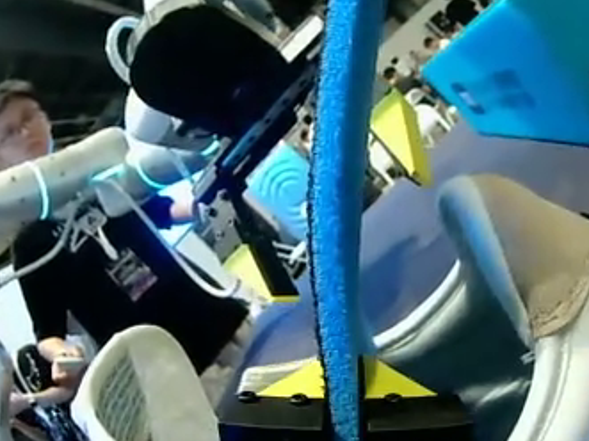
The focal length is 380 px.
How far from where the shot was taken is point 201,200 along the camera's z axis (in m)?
0.227

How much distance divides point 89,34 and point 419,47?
18.220 ft

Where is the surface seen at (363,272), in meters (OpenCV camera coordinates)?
(0.099, 0.076, 0.531)

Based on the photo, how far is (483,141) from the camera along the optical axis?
49.8cm

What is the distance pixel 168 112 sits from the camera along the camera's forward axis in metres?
0.201

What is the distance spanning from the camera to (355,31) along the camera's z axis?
6.7 centimetres

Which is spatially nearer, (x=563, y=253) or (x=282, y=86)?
(x=563, y=253)

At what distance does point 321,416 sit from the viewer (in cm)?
7.8

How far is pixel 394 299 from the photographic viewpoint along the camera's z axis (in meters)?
0.377

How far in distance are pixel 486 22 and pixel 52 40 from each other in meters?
6.146

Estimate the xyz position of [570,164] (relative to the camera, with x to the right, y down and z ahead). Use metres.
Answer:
(0.230, -0.049, 0.252)

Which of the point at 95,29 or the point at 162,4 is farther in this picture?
the point at 95,29

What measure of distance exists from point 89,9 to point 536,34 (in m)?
6.144

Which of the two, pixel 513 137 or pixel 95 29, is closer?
pixel 513 137

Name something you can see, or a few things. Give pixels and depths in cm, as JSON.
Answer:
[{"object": "insole", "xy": [342, 104], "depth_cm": 7.1}, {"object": "sneaker", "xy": [573, 319], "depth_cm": 5.9}]

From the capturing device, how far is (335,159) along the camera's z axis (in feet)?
0.241

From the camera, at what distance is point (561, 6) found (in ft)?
0.589

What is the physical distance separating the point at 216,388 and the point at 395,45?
6569mm
